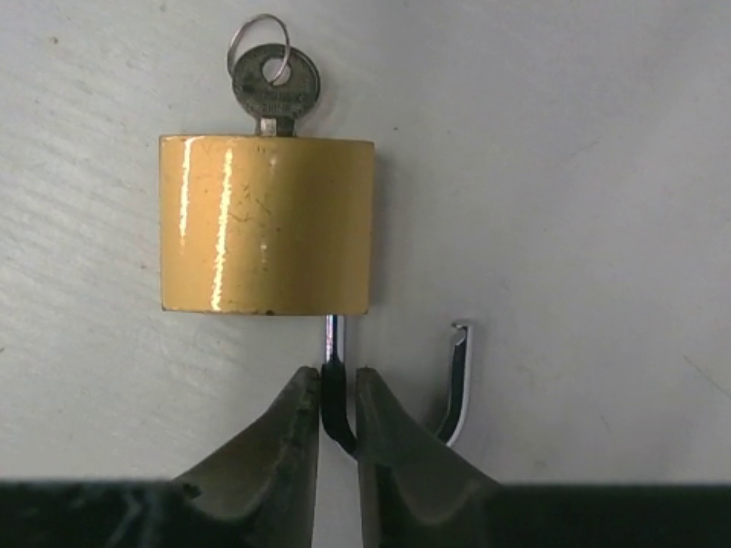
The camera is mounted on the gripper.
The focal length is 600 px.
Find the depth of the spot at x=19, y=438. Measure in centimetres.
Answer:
Roughly 14.7cm.
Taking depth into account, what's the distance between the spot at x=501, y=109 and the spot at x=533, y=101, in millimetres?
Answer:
Roughly 8mm.
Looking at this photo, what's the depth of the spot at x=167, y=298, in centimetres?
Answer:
Roughly 13.3cm.
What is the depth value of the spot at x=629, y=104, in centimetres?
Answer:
Roughly 15.1cm.
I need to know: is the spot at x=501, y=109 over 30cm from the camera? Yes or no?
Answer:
No.
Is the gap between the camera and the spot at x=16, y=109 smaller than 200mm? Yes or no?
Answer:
Yes.
